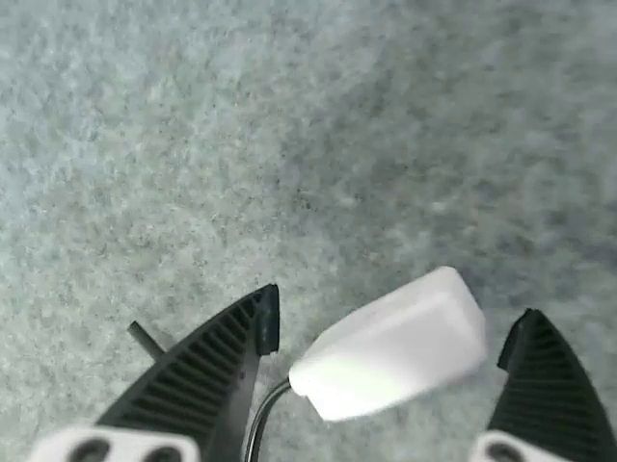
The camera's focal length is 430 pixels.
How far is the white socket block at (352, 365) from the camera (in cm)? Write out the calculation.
True span ≈ 2.6 cm
Edge pixels: (332, 326), (376, 412)
Span in pixels = √((376 - 332)² + (412 - 326)²) = 97 px
Depth = focal length × true span / span in pixels = 430 × 2.6 / 97 = 11.5 cm
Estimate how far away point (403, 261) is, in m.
0.14
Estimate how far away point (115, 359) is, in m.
0.17
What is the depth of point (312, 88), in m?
0.14
